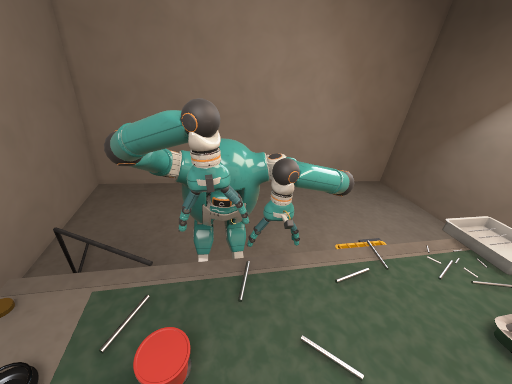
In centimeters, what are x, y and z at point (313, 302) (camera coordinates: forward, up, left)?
(81.0, -39.9, -20.8)

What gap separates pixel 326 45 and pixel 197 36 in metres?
1.444

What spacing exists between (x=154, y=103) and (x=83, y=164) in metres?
1.011

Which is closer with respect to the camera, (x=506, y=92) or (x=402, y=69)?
(x=506, y=92)

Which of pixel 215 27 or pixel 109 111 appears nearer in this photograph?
pixel 215 27

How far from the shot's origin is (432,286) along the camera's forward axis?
0.932 meters

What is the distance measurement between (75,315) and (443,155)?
366.0 cm

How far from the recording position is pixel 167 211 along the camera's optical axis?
95.47 inches

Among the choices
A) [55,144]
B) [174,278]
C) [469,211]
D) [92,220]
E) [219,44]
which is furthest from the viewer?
[469,211]

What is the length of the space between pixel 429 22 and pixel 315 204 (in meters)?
2.585

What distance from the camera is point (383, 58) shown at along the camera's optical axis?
9.189ft

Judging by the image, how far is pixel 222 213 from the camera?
101.9 cm

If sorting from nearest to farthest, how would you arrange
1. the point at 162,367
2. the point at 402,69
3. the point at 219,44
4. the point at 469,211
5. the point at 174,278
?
the point at 162,367
the point at 174,278
the point at 219,44
the point at 469,211
the point at 402,69

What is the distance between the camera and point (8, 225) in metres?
1.468

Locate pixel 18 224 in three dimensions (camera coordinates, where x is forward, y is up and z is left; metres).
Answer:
(1.549, -0.224, 1.639)

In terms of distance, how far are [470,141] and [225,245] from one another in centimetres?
290.9

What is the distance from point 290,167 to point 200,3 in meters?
2.461

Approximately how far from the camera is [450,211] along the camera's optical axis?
2.720 metres

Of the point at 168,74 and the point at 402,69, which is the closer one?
the point at 168,74

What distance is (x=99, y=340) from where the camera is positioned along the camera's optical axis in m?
0.635

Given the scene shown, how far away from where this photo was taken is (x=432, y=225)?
271.6 cm

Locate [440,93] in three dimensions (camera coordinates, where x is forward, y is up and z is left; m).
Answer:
(2.805, 1.231, -2.307)

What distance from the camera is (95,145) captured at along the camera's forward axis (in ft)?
8.421
